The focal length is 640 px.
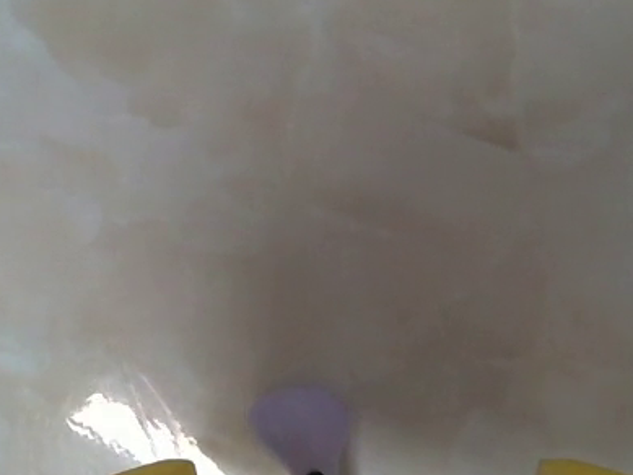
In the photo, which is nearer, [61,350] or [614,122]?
[614,122]

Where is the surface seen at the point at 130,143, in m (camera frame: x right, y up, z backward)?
(-0.031, 0.016, -0.112)

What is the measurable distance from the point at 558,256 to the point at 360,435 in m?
0.046

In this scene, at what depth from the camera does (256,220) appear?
0.360 feet

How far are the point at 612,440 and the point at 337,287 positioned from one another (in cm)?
5.3

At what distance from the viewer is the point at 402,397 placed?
0.109 meters

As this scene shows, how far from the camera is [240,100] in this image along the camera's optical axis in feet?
0.354

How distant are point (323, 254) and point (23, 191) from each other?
2.14 inches

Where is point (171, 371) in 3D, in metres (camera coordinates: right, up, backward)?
(-0.026, -0.024, -0.115)

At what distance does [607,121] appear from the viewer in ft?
0.323

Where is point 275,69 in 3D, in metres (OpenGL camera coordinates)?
(-0.007, 0.028, -0.106)

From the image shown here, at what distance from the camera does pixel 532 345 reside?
104 millimetres

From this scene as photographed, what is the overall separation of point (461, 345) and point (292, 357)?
2.9 cm

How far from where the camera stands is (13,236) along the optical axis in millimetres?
118

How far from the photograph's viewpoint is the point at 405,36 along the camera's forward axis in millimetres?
102

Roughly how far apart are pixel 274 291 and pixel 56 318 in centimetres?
4.0

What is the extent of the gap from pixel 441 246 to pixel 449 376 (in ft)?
0.073

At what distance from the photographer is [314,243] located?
0.108 m

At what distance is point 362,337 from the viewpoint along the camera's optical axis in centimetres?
10.9
